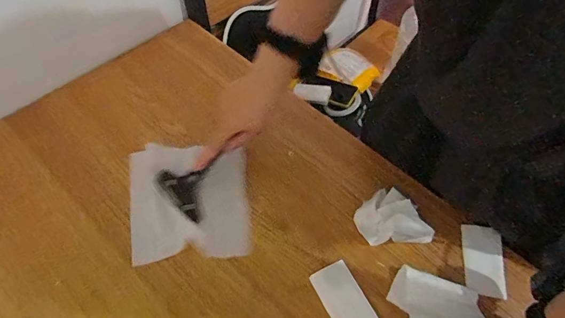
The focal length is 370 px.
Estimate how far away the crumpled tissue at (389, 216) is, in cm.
52.7
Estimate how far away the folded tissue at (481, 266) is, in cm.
50.9
